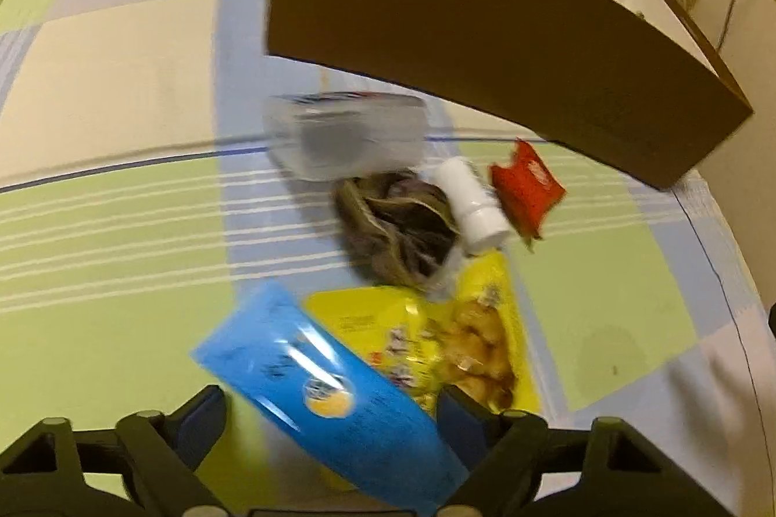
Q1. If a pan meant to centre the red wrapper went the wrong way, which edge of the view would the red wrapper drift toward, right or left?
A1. right

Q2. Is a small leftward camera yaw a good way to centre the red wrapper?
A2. no

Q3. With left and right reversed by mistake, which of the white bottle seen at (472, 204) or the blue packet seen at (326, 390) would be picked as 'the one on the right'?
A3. the blue packet

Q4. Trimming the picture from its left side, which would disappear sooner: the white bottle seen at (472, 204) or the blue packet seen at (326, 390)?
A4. the blue packet

